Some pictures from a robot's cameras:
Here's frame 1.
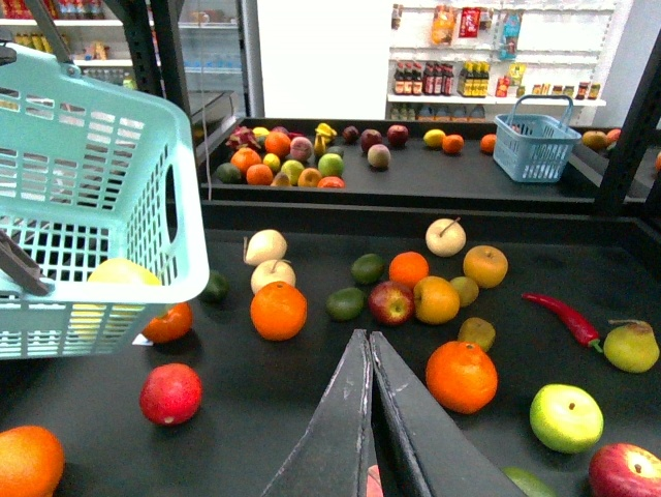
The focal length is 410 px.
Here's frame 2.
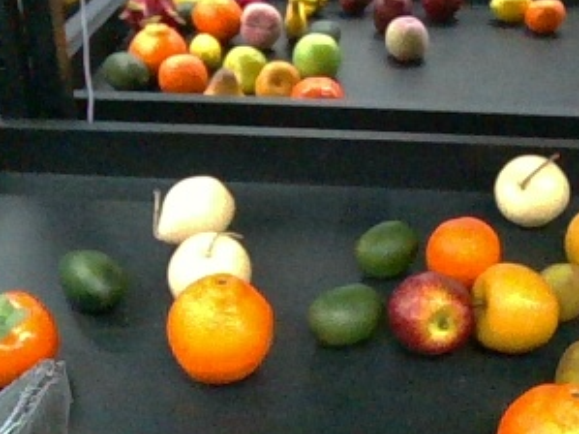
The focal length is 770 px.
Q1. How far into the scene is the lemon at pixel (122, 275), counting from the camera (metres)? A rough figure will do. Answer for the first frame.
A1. 0.43

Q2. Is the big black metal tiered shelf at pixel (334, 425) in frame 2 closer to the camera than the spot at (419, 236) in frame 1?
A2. Yes.

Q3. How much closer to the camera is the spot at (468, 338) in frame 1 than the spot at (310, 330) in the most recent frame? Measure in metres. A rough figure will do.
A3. 0.12

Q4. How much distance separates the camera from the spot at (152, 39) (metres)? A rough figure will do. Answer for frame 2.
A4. 1.40

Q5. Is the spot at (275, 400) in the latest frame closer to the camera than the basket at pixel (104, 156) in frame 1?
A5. No.

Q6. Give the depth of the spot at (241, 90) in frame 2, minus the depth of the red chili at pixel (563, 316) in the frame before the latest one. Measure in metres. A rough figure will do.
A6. 0.54

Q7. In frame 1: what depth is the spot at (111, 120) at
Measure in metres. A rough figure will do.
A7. 0.50

